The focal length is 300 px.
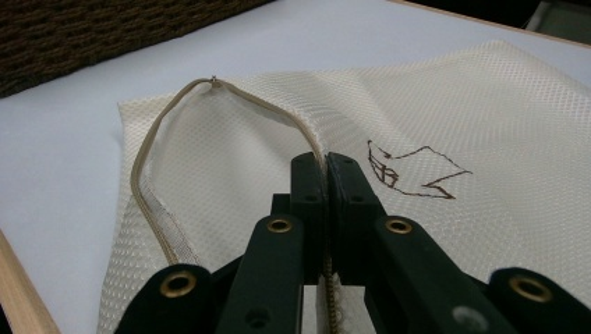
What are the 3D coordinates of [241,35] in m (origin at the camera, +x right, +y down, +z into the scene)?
(-0.064, -0.158, 0.363)

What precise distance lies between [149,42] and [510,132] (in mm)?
364

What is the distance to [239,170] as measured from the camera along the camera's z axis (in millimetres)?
194

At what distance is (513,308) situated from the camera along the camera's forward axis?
0.175 ft

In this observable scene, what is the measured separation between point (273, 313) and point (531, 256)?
0.18 meters

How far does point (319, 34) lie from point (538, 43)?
0.826ft

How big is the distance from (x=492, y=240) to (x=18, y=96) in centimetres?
39.3

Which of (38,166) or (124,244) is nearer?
(124,244)

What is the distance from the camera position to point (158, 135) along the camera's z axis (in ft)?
0.70

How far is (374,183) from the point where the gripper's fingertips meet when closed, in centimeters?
9.2

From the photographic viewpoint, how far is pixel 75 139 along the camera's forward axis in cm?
23.6

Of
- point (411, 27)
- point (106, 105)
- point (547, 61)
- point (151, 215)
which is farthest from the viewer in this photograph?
point (411, 27)

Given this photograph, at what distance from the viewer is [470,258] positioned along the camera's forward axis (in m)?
0.16

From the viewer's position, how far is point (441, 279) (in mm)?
55

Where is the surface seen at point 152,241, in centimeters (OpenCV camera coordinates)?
(-7.7, 4.0, 16.3)

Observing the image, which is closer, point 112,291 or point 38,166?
point 112,291

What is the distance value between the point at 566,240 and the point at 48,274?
0.29 metres

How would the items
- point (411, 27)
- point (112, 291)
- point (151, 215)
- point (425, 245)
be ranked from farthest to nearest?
1. point (411, 27)
2. point (151, 215)
3. point (112, 291)
4. point (425, 245)

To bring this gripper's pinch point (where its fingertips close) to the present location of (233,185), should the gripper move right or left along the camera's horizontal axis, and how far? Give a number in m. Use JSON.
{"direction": "left", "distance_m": 0.047}

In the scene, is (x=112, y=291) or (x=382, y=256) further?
(x=112, y=291)

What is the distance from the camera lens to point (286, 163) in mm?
195

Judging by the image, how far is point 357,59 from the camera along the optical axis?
1.050 ft

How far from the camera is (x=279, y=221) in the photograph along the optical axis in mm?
75

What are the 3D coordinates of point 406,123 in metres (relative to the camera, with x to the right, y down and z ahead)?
(0.088, -0.035, 0.240)

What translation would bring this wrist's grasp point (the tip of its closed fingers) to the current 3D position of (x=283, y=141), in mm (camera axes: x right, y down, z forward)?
(-16, -23, 88)

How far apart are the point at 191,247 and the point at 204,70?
8.09 inches

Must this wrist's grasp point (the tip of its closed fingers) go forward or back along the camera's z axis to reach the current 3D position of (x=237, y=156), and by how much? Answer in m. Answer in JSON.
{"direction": "forward", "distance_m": 0.088}
